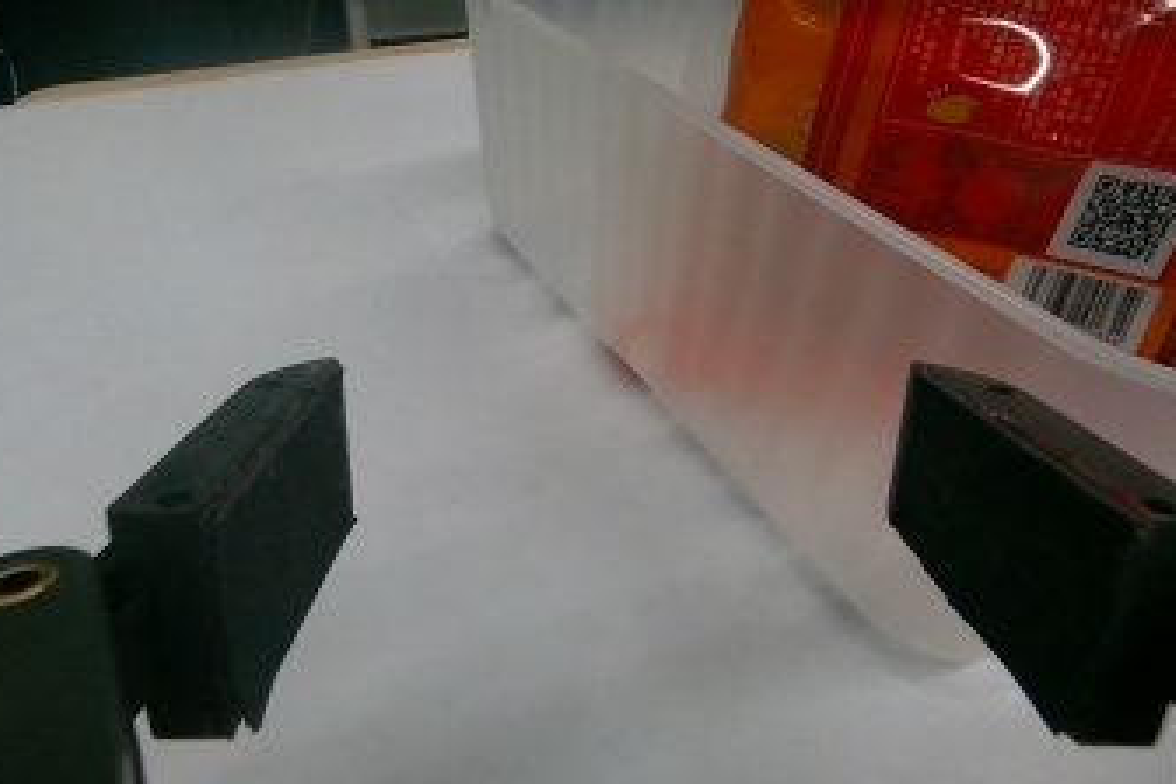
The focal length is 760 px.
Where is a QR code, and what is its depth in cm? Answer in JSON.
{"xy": [1135, 218], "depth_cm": 18.6}
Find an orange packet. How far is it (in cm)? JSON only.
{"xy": [1034, 103], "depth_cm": 18.5}
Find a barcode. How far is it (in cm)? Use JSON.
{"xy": [1086, 299], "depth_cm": 19.6}
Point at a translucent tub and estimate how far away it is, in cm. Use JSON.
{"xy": [719, 274], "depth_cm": 18.1}
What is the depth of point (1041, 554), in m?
0.076
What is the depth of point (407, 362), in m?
0.238
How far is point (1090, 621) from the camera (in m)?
0.070
